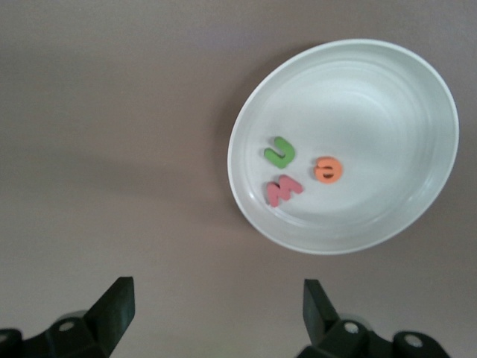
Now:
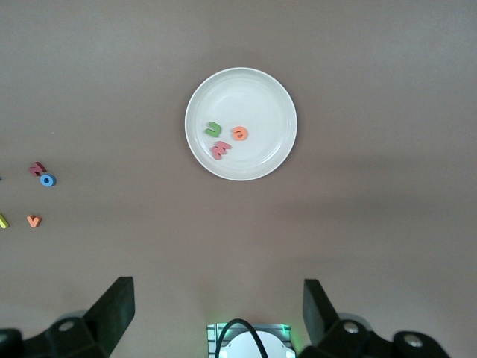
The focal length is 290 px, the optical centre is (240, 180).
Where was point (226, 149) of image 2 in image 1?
[292, 192]
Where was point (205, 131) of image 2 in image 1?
[263, 152]
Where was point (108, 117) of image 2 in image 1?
[71, 86]
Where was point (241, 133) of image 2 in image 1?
[332, 171]
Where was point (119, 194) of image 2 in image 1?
[80, 226]
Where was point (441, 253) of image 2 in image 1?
out of view
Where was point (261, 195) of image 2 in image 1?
[328, 271]
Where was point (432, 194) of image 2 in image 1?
out of view
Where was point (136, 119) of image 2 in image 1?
[130, 102]
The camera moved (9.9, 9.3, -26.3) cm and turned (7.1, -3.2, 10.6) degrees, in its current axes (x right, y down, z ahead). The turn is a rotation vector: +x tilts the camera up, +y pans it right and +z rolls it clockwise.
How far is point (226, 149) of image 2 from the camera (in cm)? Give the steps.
Same point in image 1: (292, 192)
Lens distortion: small
Corrected for the turn = (292, 192) rotated by (-7.1, 3.2, -10.6) degrees = (314, 217)
Disparity in x = 314 - 226 = 88 px
Pixels from centre = 314 - 240 = 74 px
Depth = (focal length * move right - pixels from centre * move ahead) / disparity = (290 * 9.9 - 74 * (-26.3)) / 88 = (2871 - (-1946.2)) / 88 = 4817.2 / 88 = 54.7 cm
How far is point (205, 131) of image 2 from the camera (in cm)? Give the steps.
Same point in image 1: (263, 152)
Lens distortion: small
Corrected for the turn = (263, 152) rotated by (-7.1, 3.2, -10.6) degrees = (277, 183)
Disparity in x = 277 - 205 = 72 px
Pixels from centre = 277 - 240 = 37 px
Depth = (focal length * move right - pixels from centre * move ahead) / disparity = (290 * 9.9 - 37 * (-26.3)) / 72 = (2871 - (-973.1)) / 72 = 3844.1 / 72 = 53.4 cm
